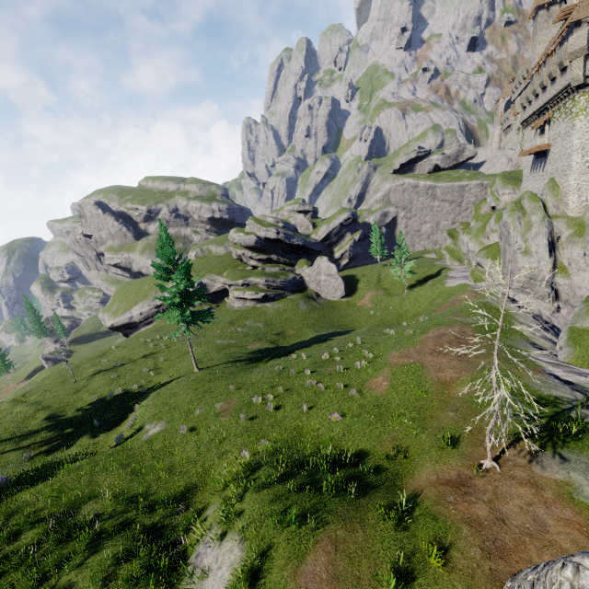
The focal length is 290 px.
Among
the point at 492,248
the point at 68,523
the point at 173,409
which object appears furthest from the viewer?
the point at 492,248

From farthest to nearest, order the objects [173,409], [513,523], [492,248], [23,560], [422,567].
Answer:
[492,248], [173,409], [23,560], [513,523], [422,567]

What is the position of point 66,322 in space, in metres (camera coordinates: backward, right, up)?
(-78.19, -60.47, -7.45)

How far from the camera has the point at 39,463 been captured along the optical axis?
893 inches

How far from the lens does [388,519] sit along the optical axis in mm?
10406

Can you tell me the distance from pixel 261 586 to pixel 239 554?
55.1 inches

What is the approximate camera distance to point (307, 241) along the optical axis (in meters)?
61.7

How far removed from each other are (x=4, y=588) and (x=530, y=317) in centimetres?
3695

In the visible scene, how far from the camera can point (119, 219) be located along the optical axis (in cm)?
7050

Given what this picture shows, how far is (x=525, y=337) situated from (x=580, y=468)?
1545cm

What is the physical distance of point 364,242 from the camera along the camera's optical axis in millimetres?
73875

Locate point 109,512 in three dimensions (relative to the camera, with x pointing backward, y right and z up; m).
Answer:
(-14.55, -9.12, -10.76)

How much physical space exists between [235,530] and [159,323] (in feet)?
157

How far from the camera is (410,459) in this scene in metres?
14.2

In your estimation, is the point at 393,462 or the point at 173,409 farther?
the point at 173,409

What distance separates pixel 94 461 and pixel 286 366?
51.3 feet

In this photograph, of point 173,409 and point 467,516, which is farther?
point 173,409

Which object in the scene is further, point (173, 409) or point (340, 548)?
point (173, 409)

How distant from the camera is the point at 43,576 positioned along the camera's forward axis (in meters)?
12.0

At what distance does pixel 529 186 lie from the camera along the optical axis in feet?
136

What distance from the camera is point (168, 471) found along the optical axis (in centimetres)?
1691

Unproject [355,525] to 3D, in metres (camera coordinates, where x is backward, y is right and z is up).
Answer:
(-10.39, 2.16, -8.13)

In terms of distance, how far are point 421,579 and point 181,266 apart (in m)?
27.1
